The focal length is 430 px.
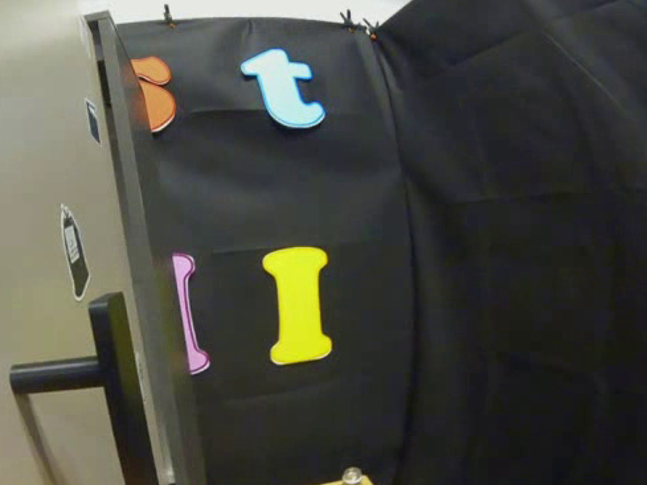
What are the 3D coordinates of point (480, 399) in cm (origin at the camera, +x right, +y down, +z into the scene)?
(40.7, 38.9, 93.4)

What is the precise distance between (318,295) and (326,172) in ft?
1.106

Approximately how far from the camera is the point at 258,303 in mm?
961

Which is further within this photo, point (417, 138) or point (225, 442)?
point (417, 138)

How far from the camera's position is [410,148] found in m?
1.118

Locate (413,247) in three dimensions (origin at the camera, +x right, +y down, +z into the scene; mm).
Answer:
(239, 8, 1131)

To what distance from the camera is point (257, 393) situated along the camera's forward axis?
943 mm

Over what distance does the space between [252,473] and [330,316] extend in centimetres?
48.9

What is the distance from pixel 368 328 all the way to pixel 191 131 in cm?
68.0

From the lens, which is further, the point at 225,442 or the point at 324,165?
the point at 324,165

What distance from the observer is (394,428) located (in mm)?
1090

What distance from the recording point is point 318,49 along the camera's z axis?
110.0 centimetres

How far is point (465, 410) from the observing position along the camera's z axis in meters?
0.970

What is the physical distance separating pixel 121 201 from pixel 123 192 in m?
0.010

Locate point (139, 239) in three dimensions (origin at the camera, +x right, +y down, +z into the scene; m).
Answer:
(-0.156, -0.005, 0.350)

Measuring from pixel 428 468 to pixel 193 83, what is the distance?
4.180 feet

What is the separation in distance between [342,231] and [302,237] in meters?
0.104

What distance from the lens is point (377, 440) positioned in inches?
42.06

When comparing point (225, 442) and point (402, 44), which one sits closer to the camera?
point (225, 442)

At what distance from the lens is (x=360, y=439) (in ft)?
3.438

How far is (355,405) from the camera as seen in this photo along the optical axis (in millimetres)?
1043
